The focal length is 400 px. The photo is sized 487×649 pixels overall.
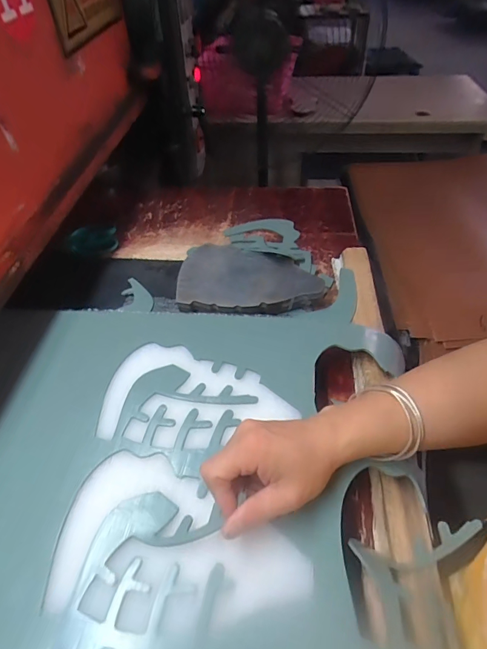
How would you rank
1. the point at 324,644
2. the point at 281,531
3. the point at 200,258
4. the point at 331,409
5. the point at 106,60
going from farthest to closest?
the point at 106,60 → the point at 200,258 → the point at 331,409 → the point at 281,531 → the point at 324,644

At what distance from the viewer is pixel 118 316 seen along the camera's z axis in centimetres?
46.9

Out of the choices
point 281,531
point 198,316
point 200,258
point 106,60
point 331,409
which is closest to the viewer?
point 281,531

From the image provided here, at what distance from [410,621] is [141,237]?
60.9cm

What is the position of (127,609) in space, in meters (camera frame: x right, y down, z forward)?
(-0.078, 0.193, 0.267)

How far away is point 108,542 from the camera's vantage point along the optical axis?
294mm

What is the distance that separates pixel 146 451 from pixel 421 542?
0.239m

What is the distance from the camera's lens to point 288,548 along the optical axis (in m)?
0.286

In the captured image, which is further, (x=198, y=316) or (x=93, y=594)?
(x=198, y=316)

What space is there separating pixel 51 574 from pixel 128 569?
0.185 feet

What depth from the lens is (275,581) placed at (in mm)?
276

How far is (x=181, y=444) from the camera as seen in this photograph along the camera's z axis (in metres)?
0.353

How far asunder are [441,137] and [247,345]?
1748 mm

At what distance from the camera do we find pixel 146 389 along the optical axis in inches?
15.55

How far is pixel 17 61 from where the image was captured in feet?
1.492

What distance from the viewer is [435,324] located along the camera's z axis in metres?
1.204

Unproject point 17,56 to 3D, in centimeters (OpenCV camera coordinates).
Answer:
(-26.0, -30.9, 45.5)

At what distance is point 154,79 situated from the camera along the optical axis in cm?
81.8

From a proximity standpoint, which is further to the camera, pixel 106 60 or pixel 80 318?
pixel 106 60

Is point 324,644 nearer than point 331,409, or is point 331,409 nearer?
point 324,644

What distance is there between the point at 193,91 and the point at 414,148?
117.0 centimetres

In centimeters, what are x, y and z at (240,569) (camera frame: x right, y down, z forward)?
(-0.2, 17.6, 28.2)

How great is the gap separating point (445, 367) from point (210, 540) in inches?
9.10
